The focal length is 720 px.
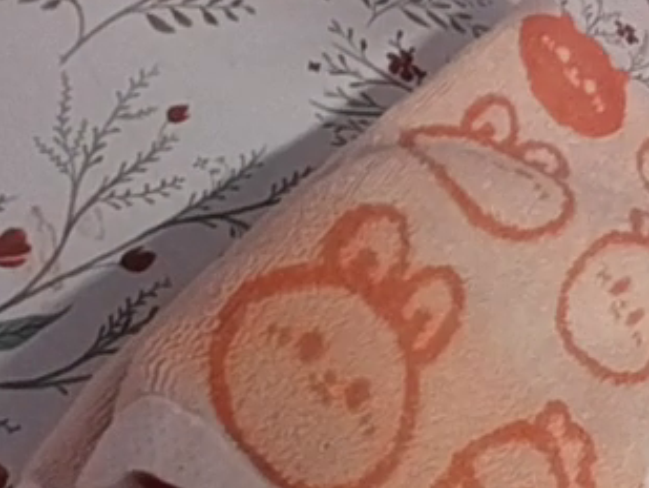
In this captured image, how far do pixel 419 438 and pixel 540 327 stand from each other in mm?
50

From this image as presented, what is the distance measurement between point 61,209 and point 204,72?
5.9 centimetres

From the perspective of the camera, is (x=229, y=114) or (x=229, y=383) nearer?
(x=229, y=383)

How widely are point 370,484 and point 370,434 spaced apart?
0.41 inches

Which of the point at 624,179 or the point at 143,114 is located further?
the point at 624,179

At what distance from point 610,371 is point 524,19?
11.9 cm

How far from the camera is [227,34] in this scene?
0.673 feet

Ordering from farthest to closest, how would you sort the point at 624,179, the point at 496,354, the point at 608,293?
the point at 624,179, the point at 608,293, the point at 496,354

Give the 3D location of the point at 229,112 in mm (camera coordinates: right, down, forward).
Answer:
(-26, -36, 193)

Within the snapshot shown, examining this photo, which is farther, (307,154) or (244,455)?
(307,154)

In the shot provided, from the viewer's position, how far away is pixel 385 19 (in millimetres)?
234

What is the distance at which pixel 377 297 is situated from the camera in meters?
0.151

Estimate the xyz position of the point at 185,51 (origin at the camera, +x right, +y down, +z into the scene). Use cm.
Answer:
(-3.9, -5.5, 19.6)

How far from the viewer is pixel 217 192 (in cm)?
18.0

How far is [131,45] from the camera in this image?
19.1cm

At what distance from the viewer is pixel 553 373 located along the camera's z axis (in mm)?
176

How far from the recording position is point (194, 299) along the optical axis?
0.440 ft

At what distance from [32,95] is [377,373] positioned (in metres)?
0.111

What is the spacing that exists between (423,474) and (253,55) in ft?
0.415

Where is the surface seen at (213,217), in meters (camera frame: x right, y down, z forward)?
(-0.028, -0.007, 0.177)

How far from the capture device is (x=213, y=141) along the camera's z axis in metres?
0.187

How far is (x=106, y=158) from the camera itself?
0.173 metres

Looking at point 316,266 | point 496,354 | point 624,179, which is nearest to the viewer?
point 316,266
